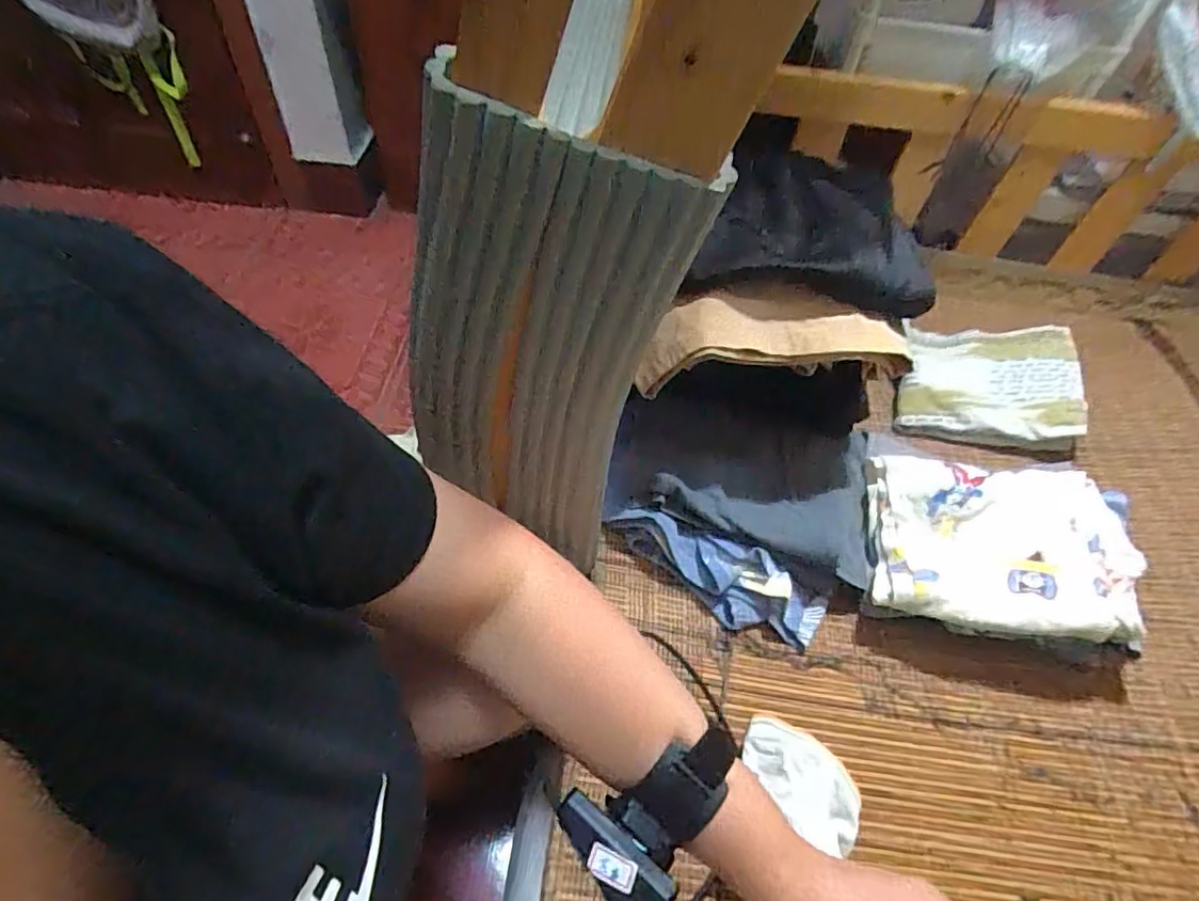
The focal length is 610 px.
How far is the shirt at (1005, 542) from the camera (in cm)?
58.7
